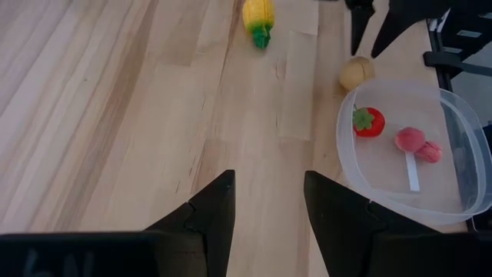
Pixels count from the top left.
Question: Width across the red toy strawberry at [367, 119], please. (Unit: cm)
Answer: ~3.7 cm.

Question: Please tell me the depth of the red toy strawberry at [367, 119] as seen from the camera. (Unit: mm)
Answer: ~313 mm.

